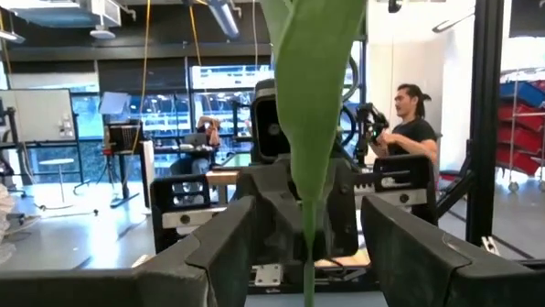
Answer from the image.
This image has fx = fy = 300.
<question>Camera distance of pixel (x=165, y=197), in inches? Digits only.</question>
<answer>7.5</answer>
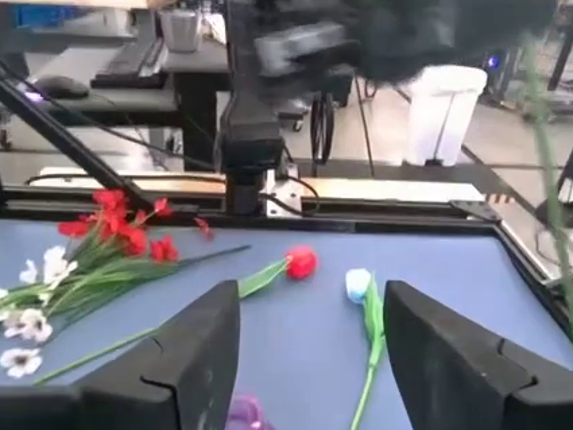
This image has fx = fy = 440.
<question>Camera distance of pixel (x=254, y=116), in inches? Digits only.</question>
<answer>21.5</answer>
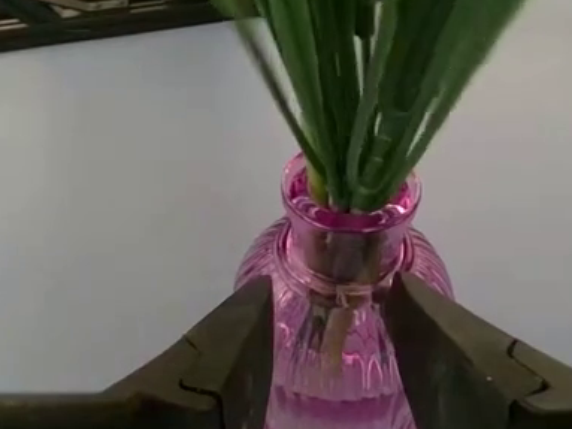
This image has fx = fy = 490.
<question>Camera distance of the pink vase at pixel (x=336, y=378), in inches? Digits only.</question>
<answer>4.9</answer>
